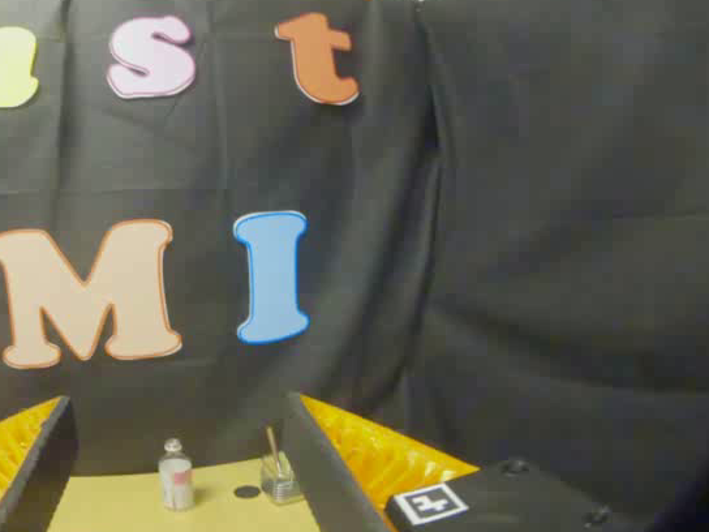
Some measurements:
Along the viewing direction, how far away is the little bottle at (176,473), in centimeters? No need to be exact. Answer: Around 65 cm.
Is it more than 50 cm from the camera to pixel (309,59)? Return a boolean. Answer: True
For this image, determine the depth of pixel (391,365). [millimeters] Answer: Somewhere near 1150 mm.
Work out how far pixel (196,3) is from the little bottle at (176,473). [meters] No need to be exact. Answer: About 1.22 m, straight-line.
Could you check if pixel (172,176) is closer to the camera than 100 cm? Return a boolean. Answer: True
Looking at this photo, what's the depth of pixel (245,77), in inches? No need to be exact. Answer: Estimated at 35 in.
